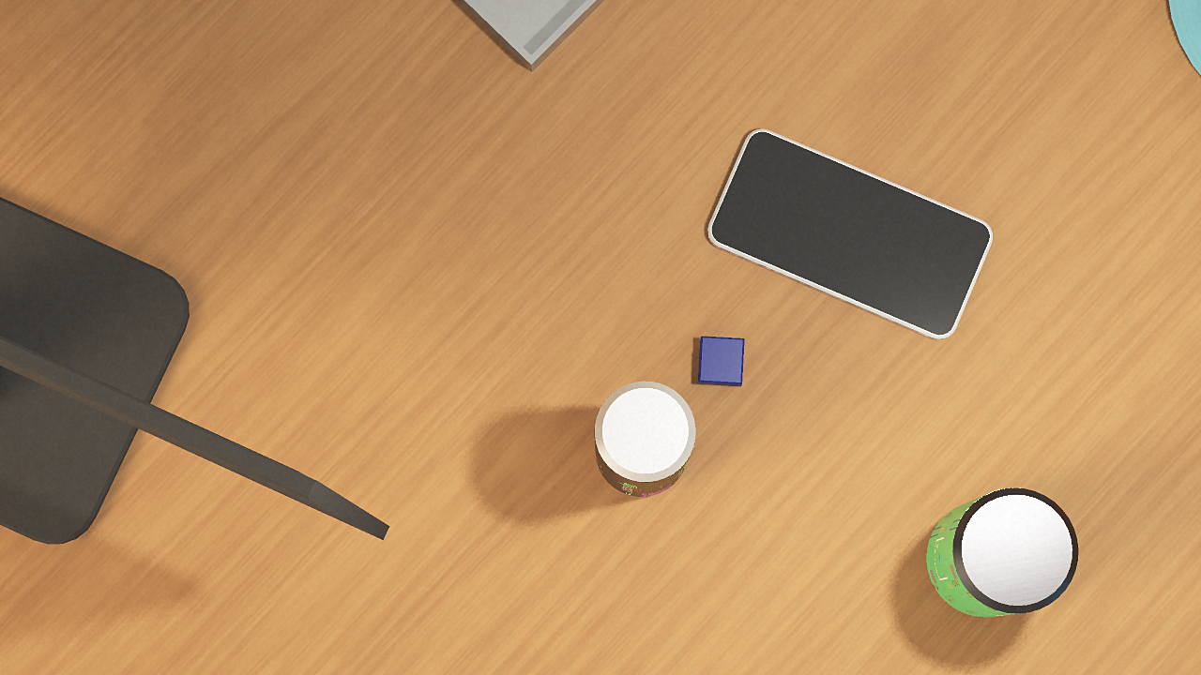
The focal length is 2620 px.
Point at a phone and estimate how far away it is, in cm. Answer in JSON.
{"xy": [850, 233], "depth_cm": 151.0}
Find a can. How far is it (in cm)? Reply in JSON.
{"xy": [644, 438], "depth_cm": 136.9}
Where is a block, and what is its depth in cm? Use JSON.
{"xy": [721, 361], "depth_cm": 149.6}
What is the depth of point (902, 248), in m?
1.509
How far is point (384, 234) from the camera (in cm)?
151.8
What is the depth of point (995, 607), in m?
1.374
